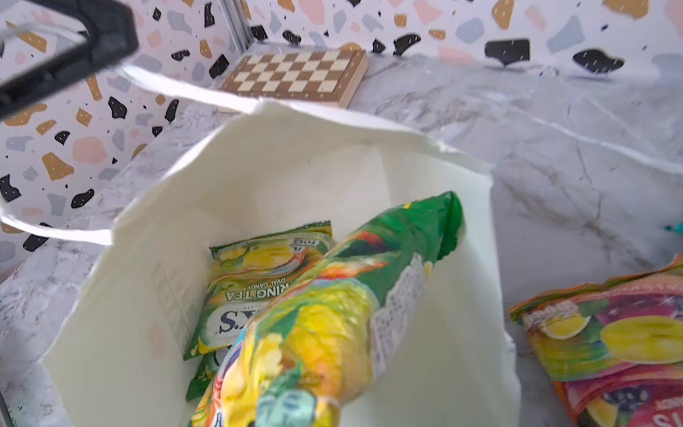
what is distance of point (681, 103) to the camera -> 46.0 centimeters.
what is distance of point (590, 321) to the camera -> 29.8 centimeters.
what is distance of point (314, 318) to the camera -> 9.2 centimeters.
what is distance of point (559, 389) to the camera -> 28.7 centimeters.
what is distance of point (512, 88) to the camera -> 52.5 centimeters.
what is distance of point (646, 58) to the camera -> 50.4 centimeters.
